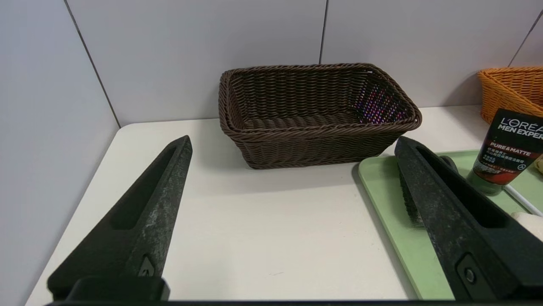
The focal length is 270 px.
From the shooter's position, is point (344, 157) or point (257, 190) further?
point (344, 157)

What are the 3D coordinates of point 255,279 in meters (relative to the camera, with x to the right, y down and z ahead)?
(-0.016, 0.149, 0.317)

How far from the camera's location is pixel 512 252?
0.066 metres

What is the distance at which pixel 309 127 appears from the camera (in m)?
0.372

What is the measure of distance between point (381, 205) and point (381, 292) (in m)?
0.123

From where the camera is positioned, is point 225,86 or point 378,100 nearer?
point 225,86

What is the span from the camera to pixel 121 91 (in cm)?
50.5

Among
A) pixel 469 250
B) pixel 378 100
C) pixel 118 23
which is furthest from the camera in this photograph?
pixel 378 100

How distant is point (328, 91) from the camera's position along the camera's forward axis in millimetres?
537

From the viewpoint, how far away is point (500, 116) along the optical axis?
35.6cm

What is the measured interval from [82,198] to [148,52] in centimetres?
25.6

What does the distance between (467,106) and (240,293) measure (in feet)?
2.047

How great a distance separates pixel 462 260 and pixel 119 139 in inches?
21.89

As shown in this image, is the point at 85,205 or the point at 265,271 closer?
the point at 265,271

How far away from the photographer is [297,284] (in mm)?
313

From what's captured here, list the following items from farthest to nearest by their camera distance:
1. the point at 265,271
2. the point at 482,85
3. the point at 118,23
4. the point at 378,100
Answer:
the point at 482,85
the point at 378,100
the point at 118,23
the point at 265,271

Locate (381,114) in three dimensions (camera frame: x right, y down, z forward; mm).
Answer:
(201, -64, 485)

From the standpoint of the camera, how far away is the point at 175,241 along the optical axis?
0.354 m

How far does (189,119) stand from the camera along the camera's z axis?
1.845ft

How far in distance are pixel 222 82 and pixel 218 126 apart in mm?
109

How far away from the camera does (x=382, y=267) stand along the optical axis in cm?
32.7

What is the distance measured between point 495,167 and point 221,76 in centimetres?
44.0

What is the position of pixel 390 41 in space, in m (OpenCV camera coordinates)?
(0.224, -0.202, 0.498)
